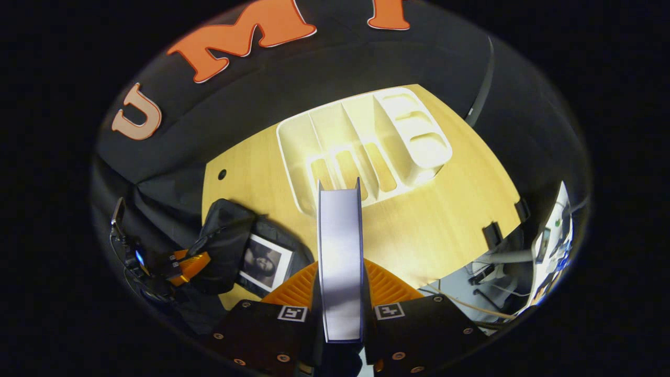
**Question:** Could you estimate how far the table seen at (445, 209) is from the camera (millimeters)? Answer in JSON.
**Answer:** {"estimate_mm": 370}

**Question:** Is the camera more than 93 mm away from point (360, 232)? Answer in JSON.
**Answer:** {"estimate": true}

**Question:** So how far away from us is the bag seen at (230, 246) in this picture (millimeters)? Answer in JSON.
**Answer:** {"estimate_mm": 347}

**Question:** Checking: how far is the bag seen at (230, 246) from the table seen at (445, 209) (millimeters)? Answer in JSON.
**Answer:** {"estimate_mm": 564}

